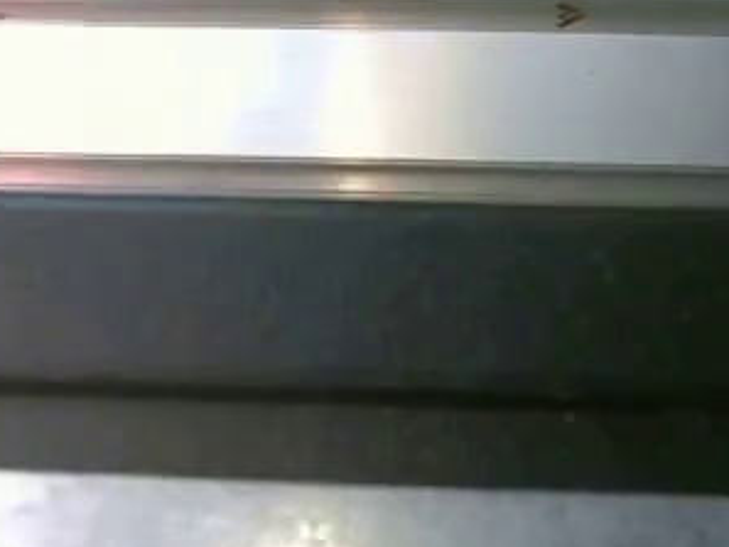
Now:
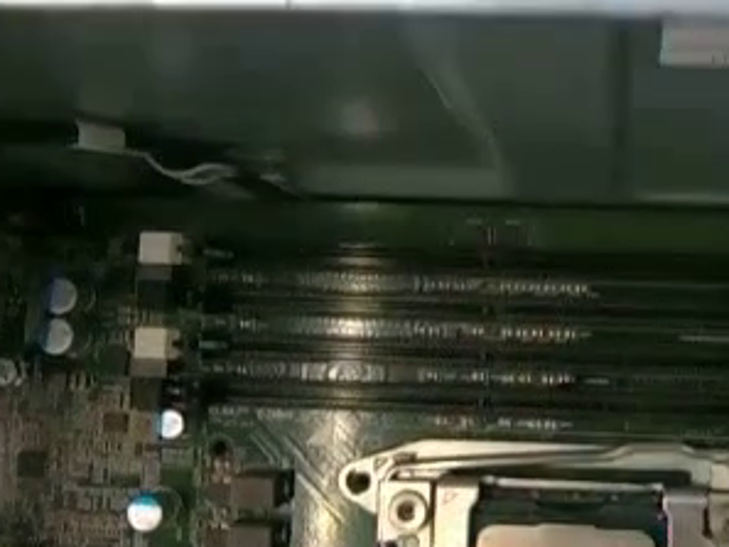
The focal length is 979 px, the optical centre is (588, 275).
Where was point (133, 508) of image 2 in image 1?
out of view
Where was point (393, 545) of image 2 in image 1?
out of view
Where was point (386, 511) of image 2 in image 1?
out of view
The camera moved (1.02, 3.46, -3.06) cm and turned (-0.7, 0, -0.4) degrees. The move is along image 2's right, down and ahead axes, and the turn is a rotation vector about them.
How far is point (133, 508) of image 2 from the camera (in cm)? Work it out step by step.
Same point in image 1: out of view, so can't triangulate
Depth by eye: about 20.8 cm
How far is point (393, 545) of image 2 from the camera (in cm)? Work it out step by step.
Same point in image 1: out of view, so can't triangulate
Depth by eye: about 21.2 cm
